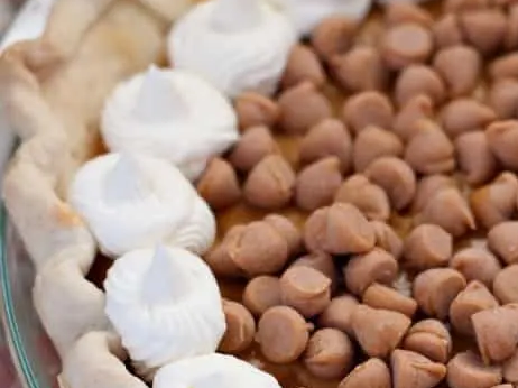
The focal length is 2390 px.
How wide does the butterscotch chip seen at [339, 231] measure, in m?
0.01
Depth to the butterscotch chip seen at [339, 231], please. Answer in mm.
403
